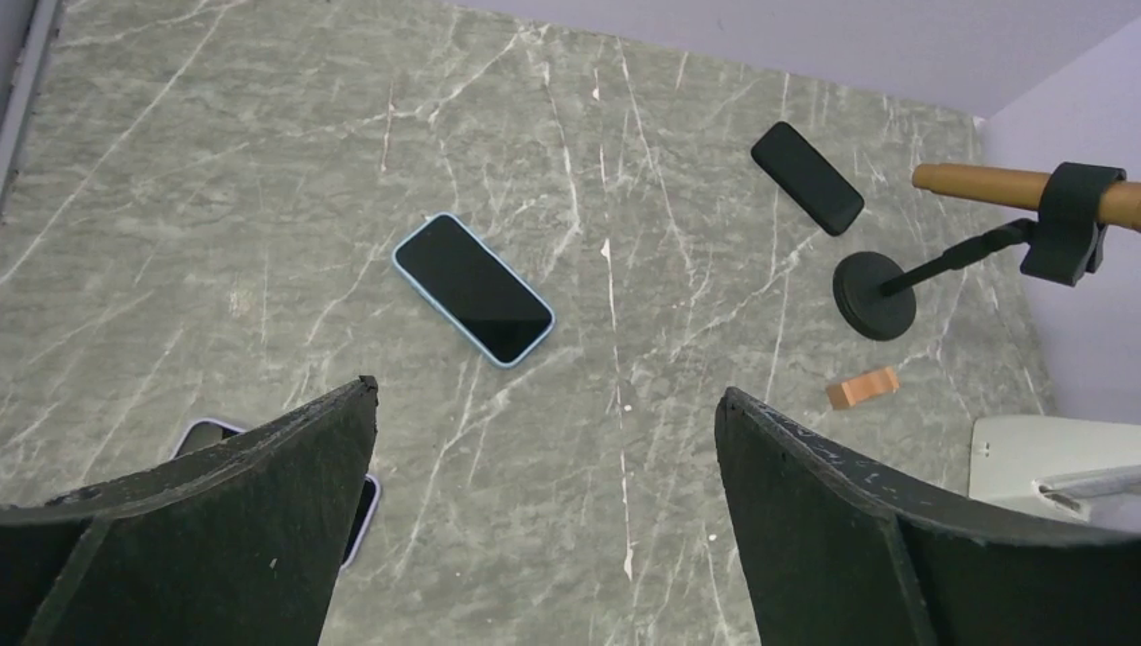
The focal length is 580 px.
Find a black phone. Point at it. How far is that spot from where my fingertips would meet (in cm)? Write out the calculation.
Where the fingertips would meet: pixel (545, 395), depth ≈ 14.9 cm
Black phone: pixel (806, 176), depth ≈ 70.1 cm
Ahead = object depth - fingertip depth = 70.1 - 14.9 = 55.2 cm
Right of the fingertips ≈ 29.4 cm
Down from the fingertips ≈ -19.9 cm
Straight-line distance = √(ahead² + right² + down²) = √(55.2² + 29.4² + (-19.9)²) = 65.6 cm
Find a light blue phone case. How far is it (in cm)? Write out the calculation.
Pixel: (474, 290)
Edges: (414, 233), (535, 348)
Apparent size = √((535 - 414)² + (348 - 233)²) = 167 px
Real size ≈ 15.3 cm
Distance from the camera = focal length · real size / apparent size = 580 · 15.3 / 167 = 53.1 cm
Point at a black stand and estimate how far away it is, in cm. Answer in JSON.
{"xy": [873, 296], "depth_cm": 67.0}
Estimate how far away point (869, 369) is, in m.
0.66
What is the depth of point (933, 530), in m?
0.06
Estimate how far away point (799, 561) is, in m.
0.09
